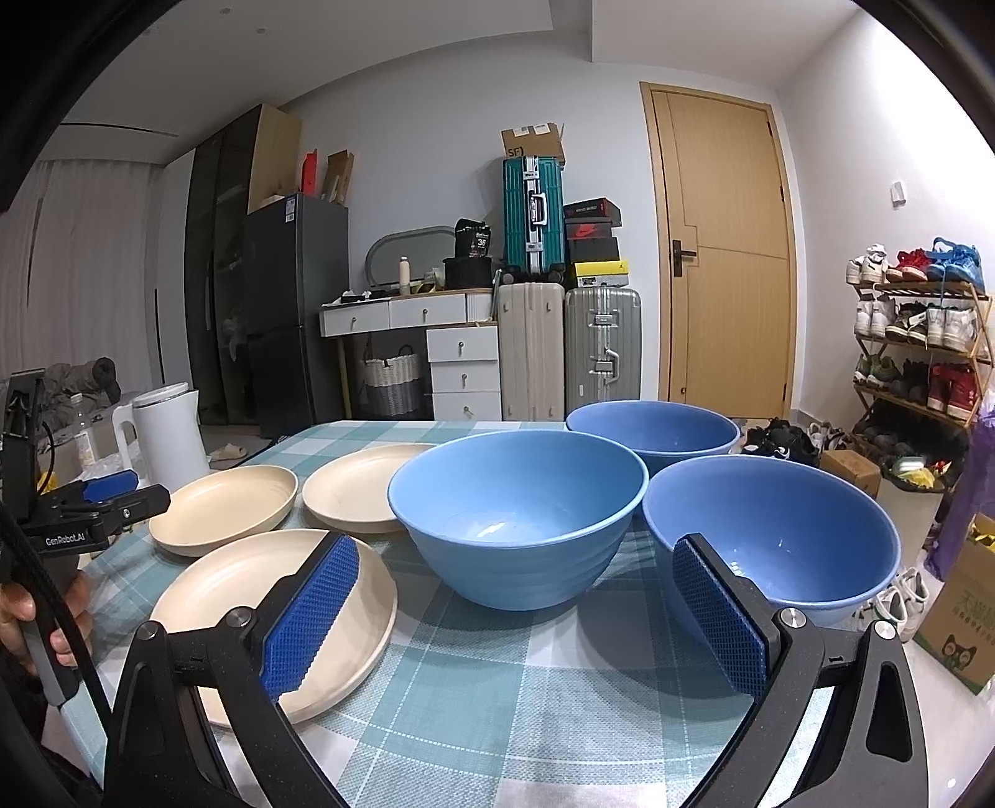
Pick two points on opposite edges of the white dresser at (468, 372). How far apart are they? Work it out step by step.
Physical size: about 38.6 cm
Edges: (431, 374), (499, 371)
Apparent size = sqrt((499 - 431)^2 + (374 - 371)^2) = 68 px
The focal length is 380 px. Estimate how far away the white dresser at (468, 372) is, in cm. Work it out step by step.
Distance = focal length * physical size / apparent size = 380 * 38.6 / 68 = 215.7 cm
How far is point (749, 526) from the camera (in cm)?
26.4
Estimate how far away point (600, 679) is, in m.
0.19
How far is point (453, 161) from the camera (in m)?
2.29
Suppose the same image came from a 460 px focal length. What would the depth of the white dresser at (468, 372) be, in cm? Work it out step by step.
Distance = focal length * physical size / apparent size = 460 * 38.6 / 68 = 261.1 cm
